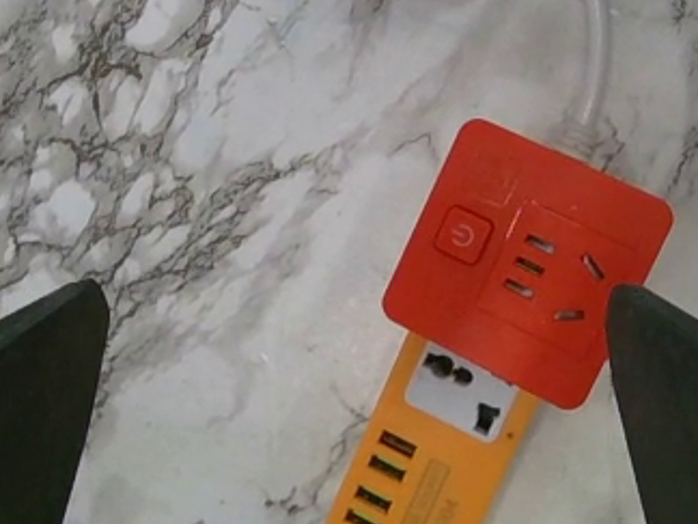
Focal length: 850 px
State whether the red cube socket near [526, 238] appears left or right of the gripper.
right
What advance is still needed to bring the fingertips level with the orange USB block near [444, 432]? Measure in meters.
0.041 m
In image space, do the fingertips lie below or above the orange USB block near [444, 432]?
above
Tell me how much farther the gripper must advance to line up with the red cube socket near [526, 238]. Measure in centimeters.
5.1 cm
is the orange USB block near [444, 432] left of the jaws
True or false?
false
